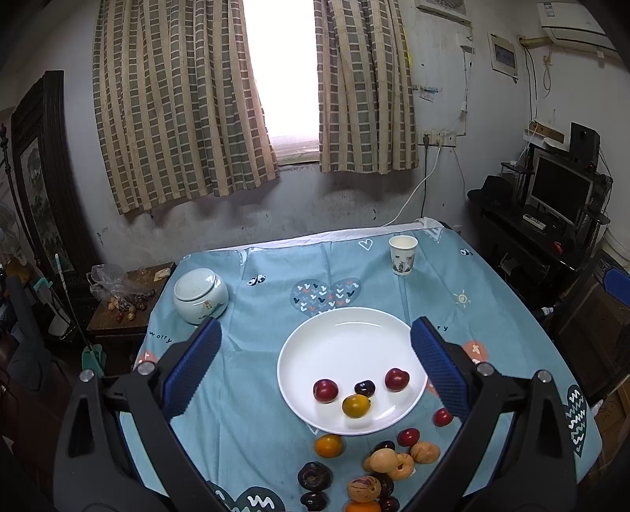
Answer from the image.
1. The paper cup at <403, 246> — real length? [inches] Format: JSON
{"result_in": 4.0}
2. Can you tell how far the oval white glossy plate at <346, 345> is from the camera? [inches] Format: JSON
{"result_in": 16.9}
